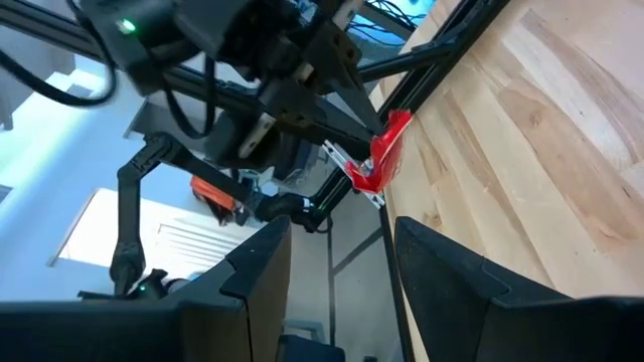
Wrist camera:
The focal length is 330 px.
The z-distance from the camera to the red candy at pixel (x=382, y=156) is 0.19 metres.
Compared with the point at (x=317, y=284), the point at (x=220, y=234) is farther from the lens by 1.16 metres.
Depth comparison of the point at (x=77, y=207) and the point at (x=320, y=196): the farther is the point at (x=77, y=207).
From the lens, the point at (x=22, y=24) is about 0.42 metres away.
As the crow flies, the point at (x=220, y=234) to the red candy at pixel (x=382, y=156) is 3.89 metres.
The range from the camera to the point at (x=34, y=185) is 3.27 metres.
